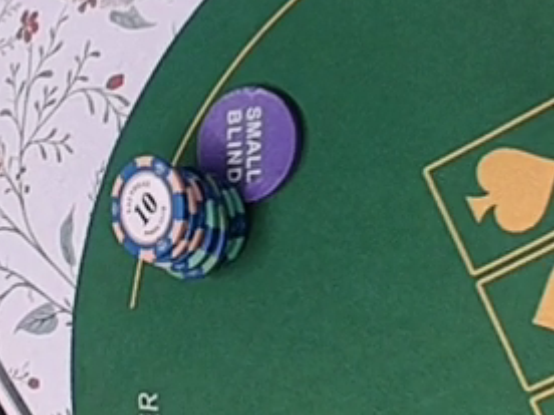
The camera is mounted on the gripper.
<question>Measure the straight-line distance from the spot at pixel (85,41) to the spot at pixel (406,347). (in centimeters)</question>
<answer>My estimate is 21.7 cm.</answer>
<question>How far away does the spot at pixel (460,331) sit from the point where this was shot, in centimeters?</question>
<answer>Estimated at 23.1 cm.</answer>
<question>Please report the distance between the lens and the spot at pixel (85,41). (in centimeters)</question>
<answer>Around 33.2 cm.</answer>
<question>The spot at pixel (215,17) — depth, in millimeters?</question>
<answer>Approximately 293 mm.</answer>
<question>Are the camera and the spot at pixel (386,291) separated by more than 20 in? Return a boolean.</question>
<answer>false</answer>
